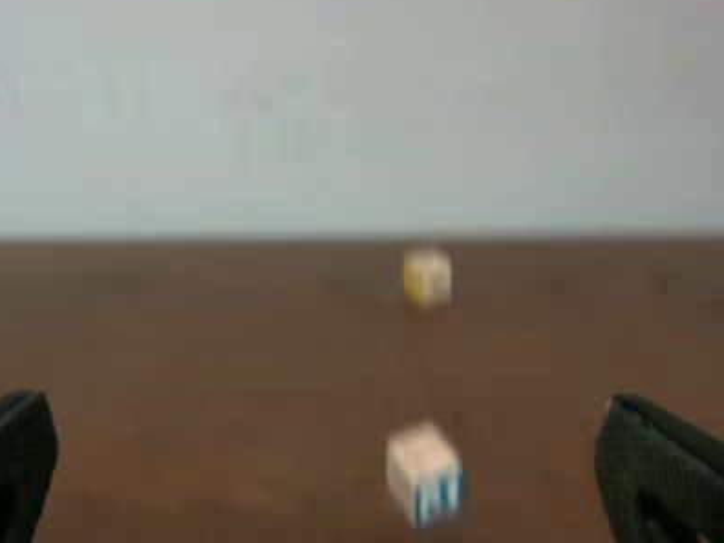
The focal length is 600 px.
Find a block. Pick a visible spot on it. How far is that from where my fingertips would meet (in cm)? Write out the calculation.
Where the fingertips would meet: at (314, 424), depth ≈ 9.5 cm
Block: at (423, 468), depth ≈ 31.0 cm
Forward = object depth - fingertip depth = 31.0 - 9.5 = 21.5 cm
Right of the fingertips ≈ 5.4 cm
Down from the fingertips ≈ 9.9 cm
Straight-line distance = √(forward² + right² + down²) = √(21.5² + 5.4² + 9.9²) = 24.3 cm
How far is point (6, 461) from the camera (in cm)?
8.3
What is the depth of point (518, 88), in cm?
61.4
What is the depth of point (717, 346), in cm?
44.7
